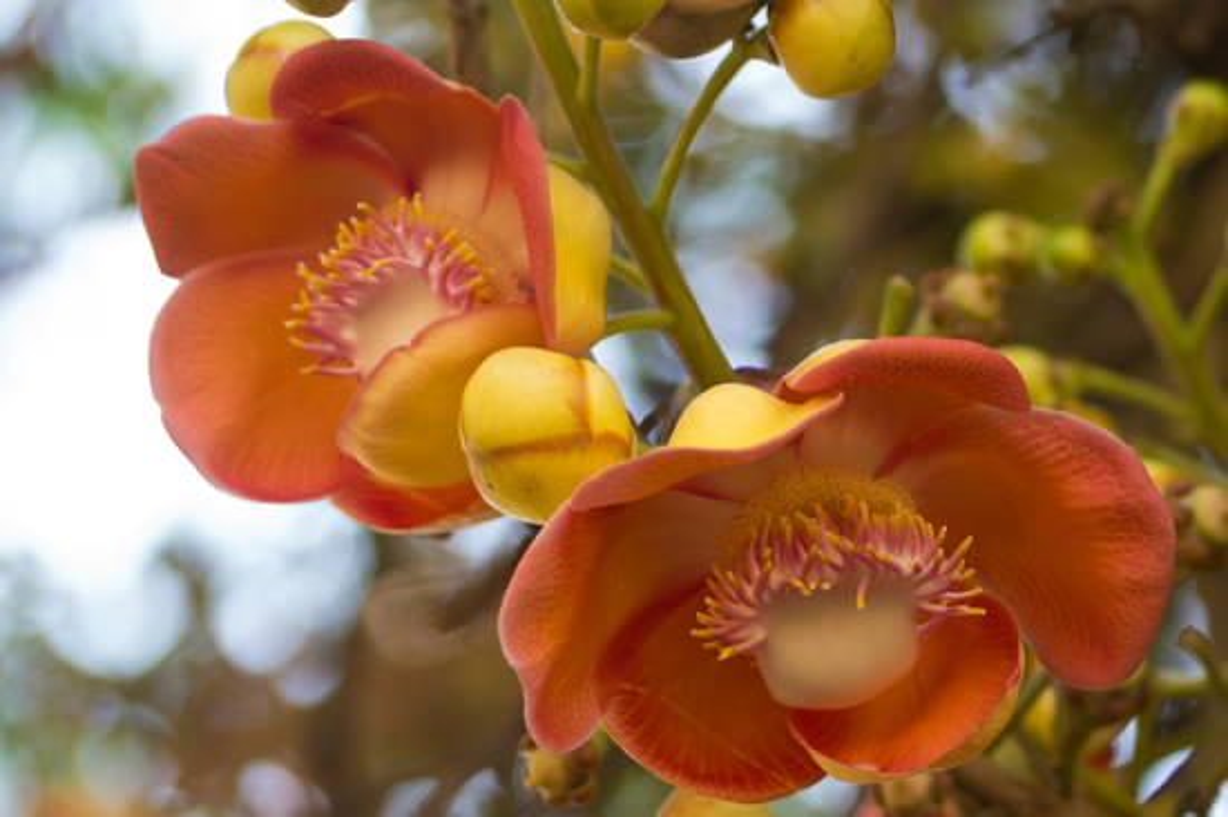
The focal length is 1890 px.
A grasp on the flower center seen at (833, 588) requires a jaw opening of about 4 cm.
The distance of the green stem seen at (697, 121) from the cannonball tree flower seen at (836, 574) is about 7 cm.
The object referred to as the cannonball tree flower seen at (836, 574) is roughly 8 cm long.
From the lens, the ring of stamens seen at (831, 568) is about 23 cm away.
